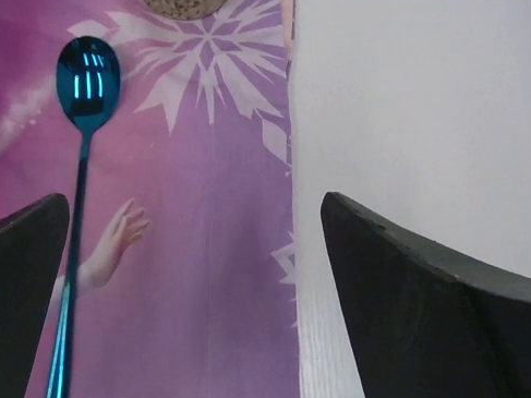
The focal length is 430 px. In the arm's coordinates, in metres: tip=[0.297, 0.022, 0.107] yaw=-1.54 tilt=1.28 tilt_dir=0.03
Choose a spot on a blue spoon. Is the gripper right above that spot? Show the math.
Blue spoon: pixel (87, 65)
Going straight down, the gripper lands at: (196, 247)
Offset right in the image ≈ -0.062 m
Offset up in the image ≈ 0.096 m
Image right, in the arm's axes = (cos(yaw), sin(yaw)) = (cos(-1.54), sin(-1.54)) = (0.031, -1.000)
Image up, in the arm's axes = (-sin(yaw), cos(yaw)) = (1.000, 0.031)
Move = offset right · image right + offset up · image up = -0.062 · (0.031, -1.000) + 0.096 · (1.000, 0.031) = (0.094, 0.065) m
Goal = tip + move = (0.297, 0.022) + (0.094, 0.065) = (0.391, 0.087) m
Length of the move = √(0.094² + 0.065²) = 0.114 m
Lined up (within 0.02 m)? 0.114 ≥ 0.02, so no
